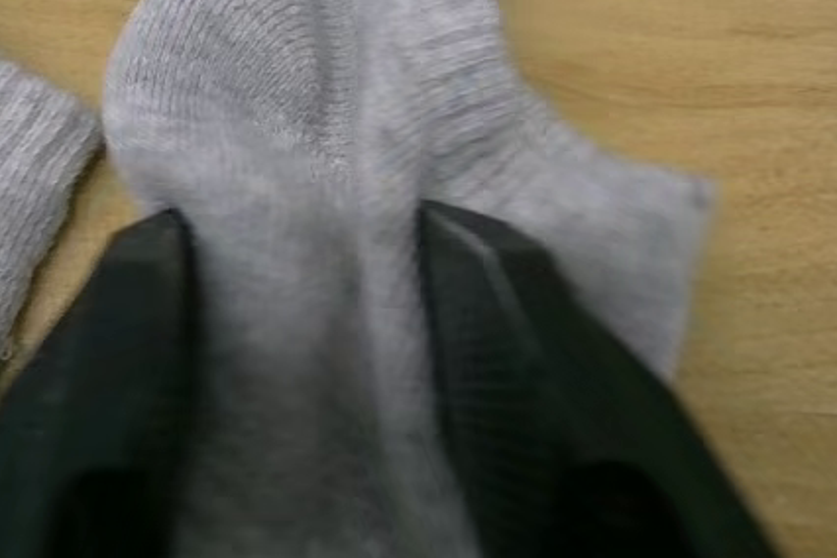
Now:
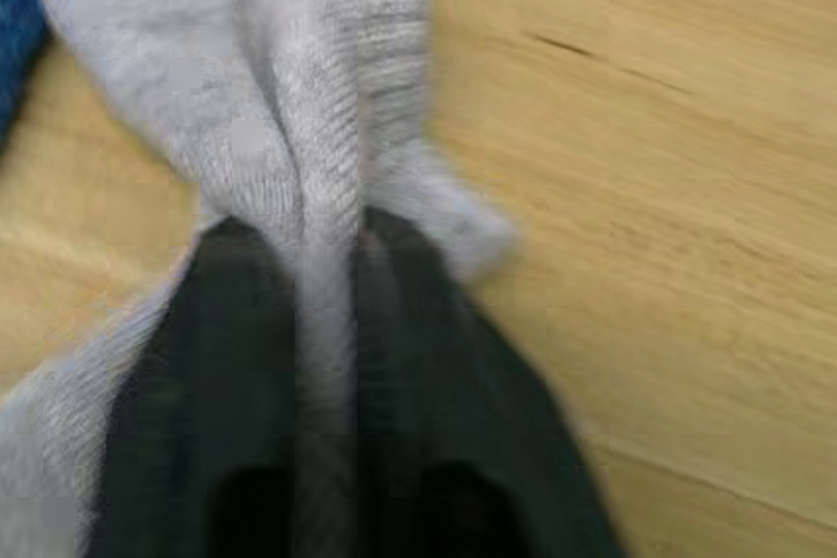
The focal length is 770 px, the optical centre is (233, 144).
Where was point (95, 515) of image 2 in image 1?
on the gripper
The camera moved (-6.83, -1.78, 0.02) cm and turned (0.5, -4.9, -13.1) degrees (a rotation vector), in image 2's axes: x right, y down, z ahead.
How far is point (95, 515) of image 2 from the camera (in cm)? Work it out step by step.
Same point in image 1: it moves with the camera, so can't triangulate
Depth ≈ 5.9 cm
